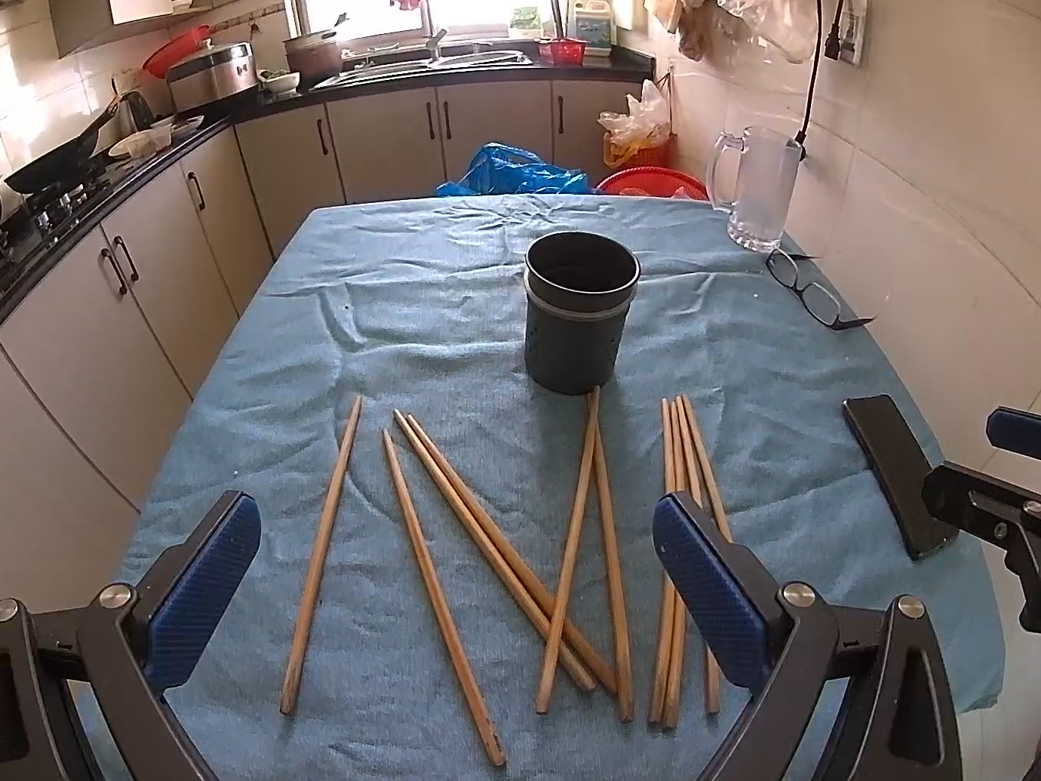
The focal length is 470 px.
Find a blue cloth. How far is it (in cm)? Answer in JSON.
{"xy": [400, 302], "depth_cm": 45.6}
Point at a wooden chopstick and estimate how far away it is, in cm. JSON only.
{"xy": [312, 581], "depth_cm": 24.6}
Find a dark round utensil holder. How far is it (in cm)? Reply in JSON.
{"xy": [581, 278], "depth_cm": 34.9}
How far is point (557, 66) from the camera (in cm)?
121.7
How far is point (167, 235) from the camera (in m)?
1.048
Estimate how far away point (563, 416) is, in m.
0.337
